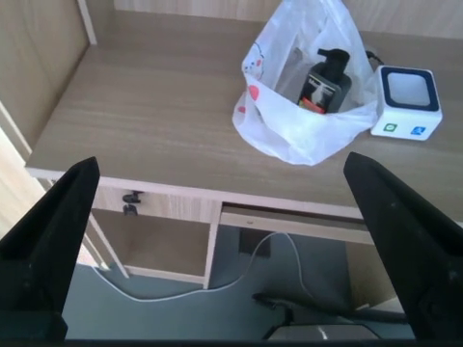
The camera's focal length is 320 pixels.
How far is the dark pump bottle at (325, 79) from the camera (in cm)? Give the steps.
Actual span: about 6.4 cm
Edges: (308, 72), (348, 90)
Apparent span = sqrt((348 - 308)^2 + (90 - 72)^2) = 44 px
Distance = focal length * actual span / apparent span = 320 * 6.4 / 44 = 46.5 cm
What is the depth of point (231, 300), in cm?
108.0
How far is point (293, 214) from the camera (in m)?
0.57
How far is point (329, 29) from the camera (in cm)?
60.2
